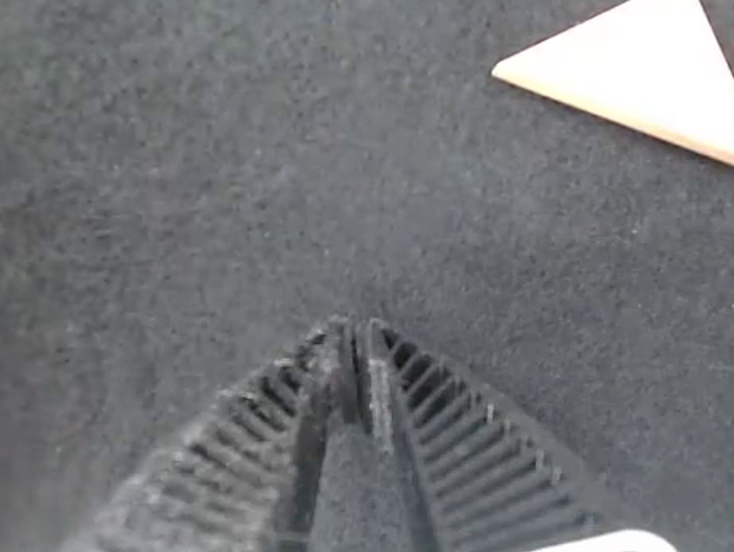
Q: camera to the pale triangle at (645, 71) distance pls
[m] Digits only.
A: 0.119
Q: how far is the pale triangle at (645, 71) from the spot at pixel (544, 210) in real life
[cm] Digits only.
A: 2.9
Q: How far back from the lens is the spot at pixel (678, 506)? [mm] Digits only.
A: 133
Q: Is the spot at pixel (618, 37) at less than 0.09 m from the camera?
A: no
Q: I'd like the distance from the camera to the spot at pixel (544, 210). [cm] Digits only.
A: 12.9
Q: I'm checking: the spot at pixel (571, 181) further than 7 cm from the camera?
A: yes
